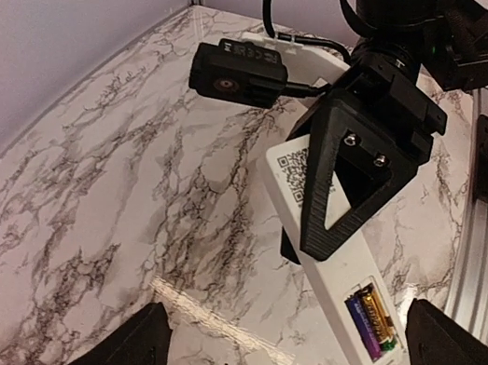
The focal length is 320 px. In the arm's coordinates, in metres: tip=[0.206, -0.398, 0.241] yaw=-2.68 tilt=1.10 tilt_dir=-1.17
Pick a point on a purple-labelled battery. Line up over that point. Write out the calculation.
Purple-labelled battery: at (354, 304)
Spot straight below the gripper: (264, 357)
Error right in the picture ≈ 0.043 m
Error up in the picture ≈ 0.020 m
Picture right, in the arm's axes = (cos(yaw), sin(yaw)) = (cos(-2.68), sin(-2.68)) = (-0.895, -0.445)
Picture up, in the arm's axes = (-sin(yaw), cos(yaw)) = (0.445, -0.895)
Move = error right × picture right + error up × picture up = 0.043 × (-0.895, -0.445) + 0.020 × (0.445, -0.895) = (-0.030, -0.037) m
Target = tip + move = (0.206, -0.398) + (-0.030, -0.037) = (0.176, -0.435) m
Length of the move = √((-0.030)² + (-0.037)²) = 0.048 m
Lined up before the move (within 0.02 m)? 0.048 ≥ 0.02, so no
